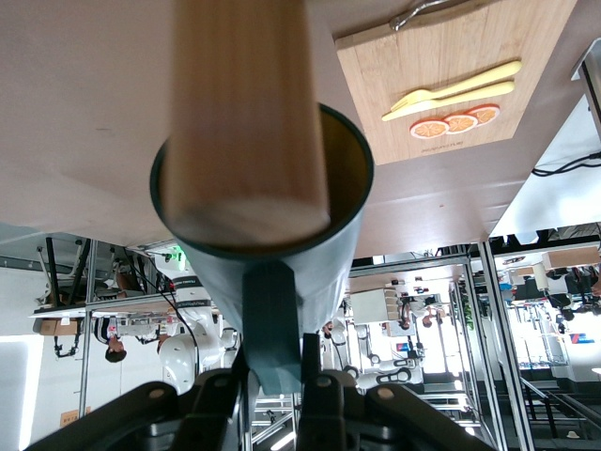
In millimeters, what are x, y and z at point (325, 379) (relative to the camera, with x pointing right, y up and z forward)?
(7, -49, 119)

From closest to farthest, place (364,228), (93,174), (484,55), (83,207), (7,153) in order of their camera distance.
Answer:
1. (484,55)
2. (7,153)
3. (93,174)
4. (83,207)
5. (364,228)

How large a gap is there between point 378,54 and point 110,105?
1.144ft

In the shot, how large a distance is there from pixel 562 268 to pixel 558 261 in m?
0.31

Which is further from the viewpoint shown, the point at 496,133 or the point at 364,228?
the point at 364,228

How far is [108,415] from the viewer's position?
9.9cm

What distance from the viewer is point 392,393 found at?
0.11 metres

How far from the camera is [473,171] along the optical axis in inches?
31.62

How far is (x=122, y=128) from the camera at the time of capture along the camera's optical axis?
53.0 centimetres

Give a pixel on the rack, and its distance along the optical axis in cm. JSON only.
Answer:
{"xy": [242, 104], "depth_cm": 11.7}

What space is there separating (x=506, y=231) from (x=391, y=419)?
1544 mm

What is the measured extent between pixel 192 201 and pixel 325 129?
0.07m

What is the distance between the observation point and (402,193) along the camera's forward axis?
900mm

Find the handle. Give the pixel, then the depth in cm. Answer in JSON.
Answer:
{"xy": [273, 329], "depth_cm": 10.8}

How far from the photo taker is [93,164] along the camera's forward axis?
628mm

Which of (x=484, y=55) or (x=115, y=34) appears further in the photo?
(x=484, y=55)

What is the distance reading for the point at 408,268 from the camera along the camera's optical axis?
2235 millimetres

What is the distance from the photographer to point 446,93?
1.541 ft

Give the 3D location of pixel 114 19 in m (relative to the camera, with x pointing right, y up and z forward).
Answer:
(-0.185, 0.205, 0.351)
